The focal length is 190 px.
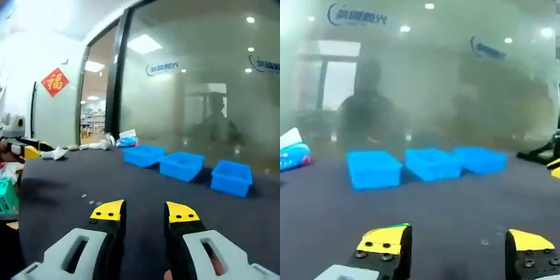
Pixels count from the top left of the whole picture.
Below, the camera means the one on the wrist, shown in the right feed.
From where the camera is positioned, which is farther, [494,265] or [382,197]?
[382,197]

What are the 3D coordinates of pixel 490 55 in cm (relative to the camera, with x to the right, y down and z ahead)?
(32.9, -42.9, 81.1)

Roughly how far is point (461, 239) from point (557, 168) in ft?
0.704

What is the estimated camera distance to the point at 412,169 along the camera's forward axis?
1.701 ft

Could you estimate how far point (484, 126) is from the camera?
2.837ft

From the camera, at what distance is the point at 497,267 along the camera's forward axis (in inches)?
6.65

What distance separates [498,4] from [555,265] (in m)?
1.143

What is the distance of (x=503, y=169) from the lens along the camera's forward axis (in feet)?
1.905

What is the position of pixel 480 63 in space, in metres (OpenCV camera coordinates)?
(0.272, -0.369, 0.796)

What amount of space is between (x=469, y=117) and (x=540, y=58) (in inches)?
28.84

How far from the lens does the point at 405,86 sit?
0.687 metres

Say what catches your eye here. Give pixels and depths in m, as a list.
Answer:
- dark table (465,201): 0.354 m

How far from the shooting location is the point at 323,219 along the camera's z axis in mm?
262

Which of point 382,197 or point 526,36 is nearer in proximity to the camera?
point 382,197

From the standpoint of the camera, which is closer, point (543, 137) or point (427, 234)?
point (427, 234)

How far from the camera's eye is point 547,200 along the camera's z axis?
33.2 cm

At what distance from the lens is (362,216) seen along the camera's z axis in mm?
288

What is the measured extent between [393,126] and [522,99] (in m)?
0.763
